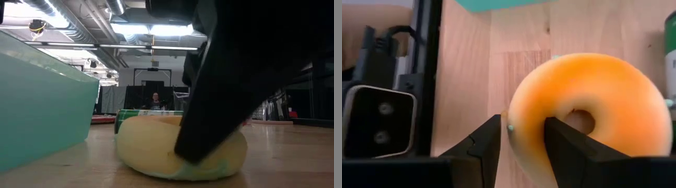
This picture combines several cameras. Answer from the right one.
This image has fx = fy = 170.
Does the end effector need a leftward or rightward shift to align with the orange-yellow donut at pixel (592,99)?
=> right
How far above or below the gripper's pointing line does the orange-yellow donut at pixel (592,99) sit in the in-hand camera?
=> up by 2.0cm
